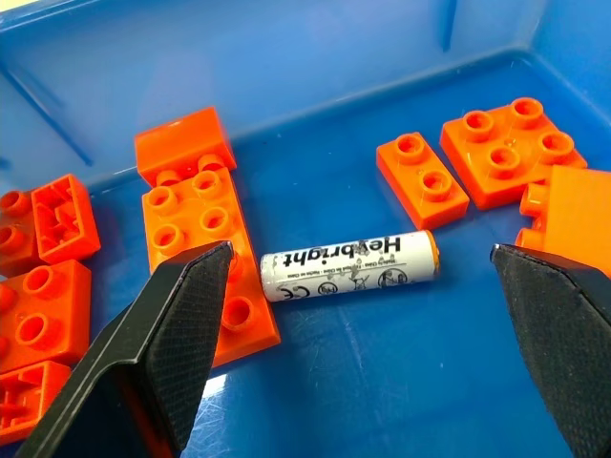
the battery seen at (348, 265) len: 5.3cm.
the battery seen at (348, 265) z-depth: 11.4cm.
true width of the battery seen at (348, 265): 1.5cm.
